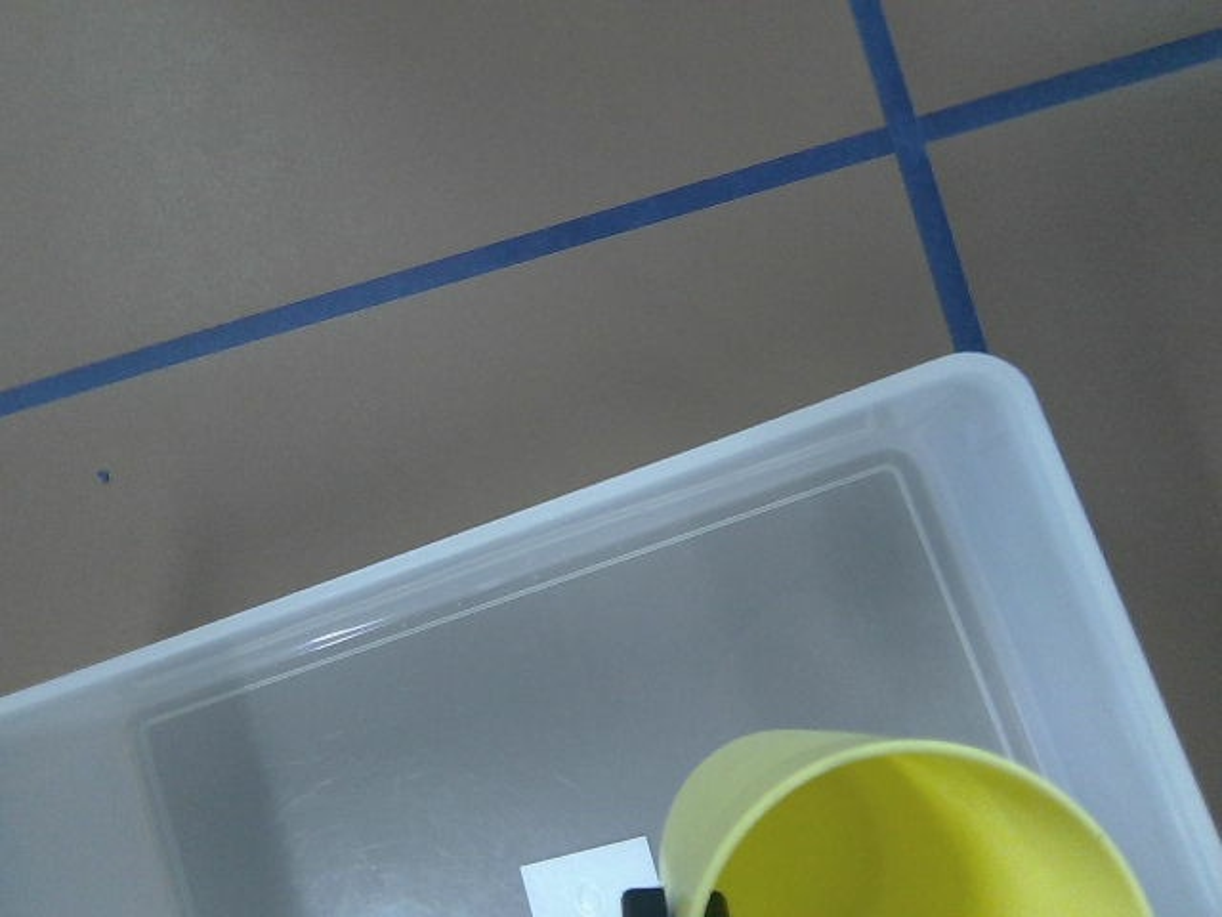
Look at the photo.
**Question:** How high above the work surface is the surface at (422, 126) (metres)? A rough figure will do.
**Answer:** ~0.00 m.

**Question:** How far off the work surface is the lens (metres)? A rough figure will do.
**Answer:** ~0.30 m.

